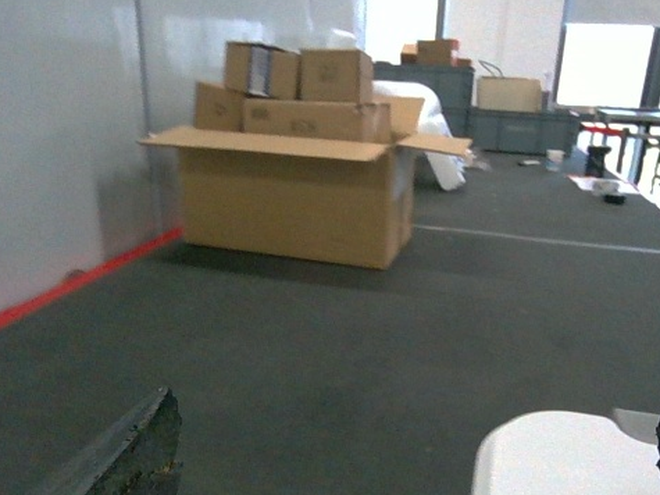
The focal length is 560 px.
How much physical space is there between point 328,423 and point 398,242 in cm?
64.8

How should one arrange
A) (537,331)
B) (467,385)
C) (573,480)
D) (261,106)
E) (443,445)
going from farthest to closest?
(261,106)
(537,331)
(467,385)
(443,445)
(573,480)

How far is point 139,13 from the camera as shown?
1.22 m

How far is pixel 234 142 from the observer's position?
1.09 m

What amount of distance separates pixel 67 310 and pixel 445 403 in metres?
0.62

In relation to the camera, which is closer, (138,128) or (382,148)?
(382,148)

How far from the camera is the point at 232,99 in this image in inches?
46.31

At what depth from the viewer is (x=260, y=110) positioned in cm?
115.6

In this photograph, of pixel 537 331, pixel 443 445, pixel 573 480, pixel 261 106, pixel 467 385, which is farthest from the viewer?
pixel 261 106

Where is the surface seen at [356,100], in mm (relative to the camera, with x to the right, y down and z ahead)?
(52, -283, 1099)

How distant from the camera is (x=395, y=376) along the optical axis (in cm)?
73.1

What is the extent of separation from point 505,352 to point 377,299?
262mm

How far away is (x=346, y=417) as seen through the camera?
2.094 feet

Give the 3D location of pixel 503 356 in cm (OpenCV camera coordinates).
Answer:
(25.2, 15.9, 78.6)

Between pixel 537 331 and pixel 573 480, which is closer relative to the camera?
pixel 573 480

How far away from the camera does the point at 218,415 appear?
647mm

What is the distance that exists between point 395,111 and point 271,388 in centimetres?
80.6

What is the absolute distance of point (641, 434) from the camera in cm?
33.0

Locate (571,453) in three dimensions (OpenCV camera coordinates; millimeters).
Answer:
(145, 124, 317)

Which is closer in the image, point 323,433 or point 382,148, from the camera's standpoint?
point 323,433

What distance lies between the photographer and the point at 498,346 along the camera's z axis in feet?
2.67

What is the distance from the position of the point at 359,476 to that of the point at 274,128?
30.72 inches

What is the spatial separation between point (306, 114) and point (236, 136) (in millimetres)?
143
